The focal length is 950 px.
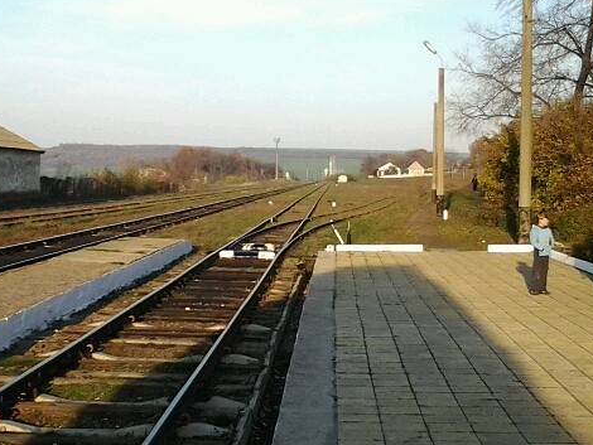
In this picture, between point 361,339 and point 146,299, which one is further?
point 146,299

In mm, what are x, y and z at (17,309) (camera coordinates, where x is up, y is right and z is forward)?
(-1068, -3430, 11491)

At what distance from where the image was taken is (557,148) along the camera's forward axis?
2475 centimetres

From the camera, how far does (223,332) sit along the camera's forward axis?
35.3ft

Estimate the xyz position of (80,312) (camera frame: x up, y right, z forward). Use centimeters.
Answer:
(-127, -306, 1329)

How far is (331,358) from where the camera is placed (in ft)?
31.6

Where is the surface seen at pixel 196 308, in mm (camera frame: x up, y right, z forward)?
(-1224, -1439, 13523)

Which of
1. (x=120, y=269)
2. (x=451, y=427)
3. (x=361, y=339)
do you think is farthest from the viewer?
(x=120, y=269)

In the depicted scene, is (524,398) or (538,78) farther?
(538,78)

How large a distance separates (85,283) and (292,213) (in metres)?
23.7

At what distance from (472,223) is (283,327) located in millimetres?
22303

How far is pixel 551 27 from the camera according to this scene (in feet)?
103

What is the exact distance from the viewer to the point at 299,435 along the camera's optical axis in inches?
268

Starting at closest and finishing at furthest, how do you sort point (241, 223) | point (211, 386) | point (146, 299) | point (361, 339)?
point (211, 386) → point (361, 339) → point (146, 299) → point (241, 223)

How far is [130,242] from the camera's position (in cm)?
2153

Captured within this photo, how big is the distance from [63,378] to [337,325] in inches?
149

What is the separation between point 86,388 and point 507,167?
22448 mm

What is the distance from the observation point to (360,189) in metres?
71.8

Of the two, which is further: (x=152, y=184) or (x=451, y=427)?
(x=152, y=184)

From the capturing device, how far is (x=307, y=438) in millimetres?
6750

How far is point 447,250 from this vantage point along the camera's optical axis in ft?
78.0

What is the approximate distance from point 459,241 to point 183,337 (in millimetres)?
17944

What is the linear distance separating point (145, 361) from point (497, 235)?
21.3 metres
